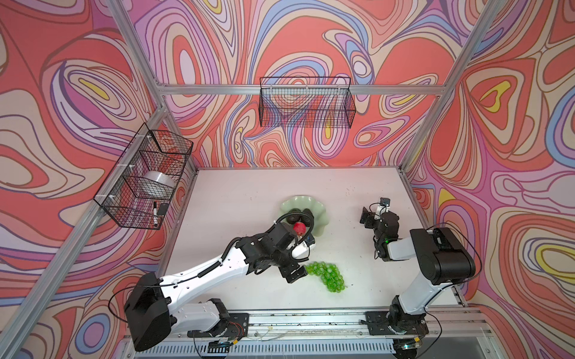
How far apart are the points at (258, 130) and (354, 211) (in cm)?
62.1
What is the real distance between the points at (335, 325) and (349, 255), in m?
0.269
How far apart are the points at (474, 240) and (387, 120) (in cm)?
61.9
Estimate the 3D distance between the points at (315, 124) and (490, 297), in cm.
94.8
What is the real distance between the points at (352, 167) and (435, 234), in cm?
75.2
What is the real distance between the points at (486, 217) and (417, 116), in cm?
54.4
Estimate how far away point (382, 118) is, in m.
1.060
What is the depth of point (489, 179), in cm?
73.3
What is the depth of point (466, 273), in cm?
48.5
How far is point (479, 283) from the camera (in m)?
0.782
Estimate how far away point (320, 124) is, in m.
1.091
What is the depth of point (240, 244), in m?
0.550
